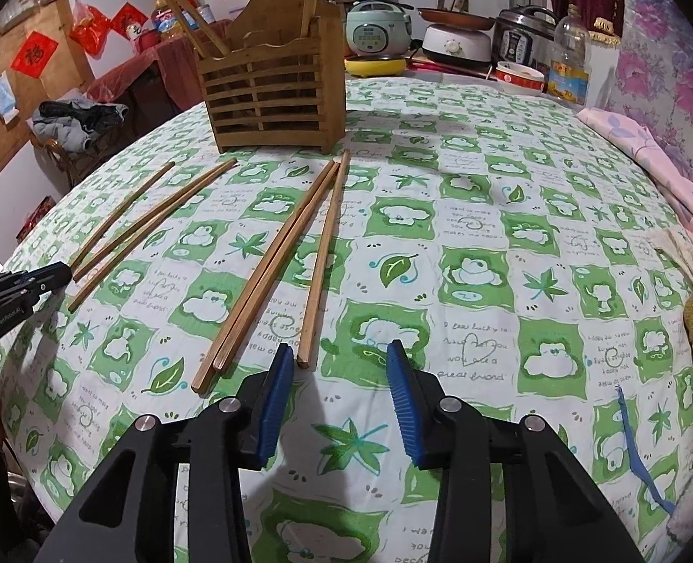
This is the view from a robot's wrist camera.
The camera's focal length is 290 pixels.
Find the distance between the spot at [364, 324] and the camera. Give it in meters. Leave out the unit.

0.138

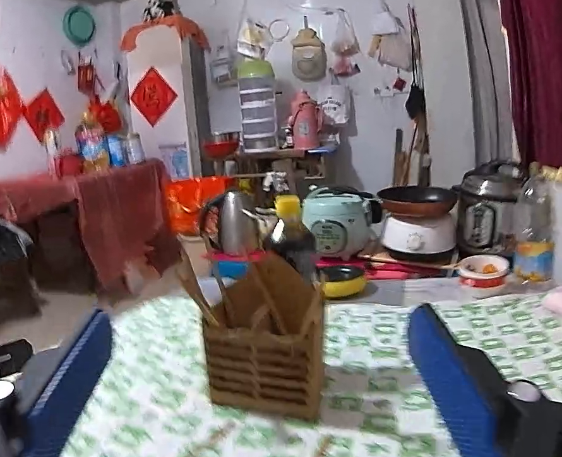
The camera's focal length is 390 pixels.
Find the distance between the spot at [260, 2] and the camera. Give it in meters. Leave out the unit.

2.548

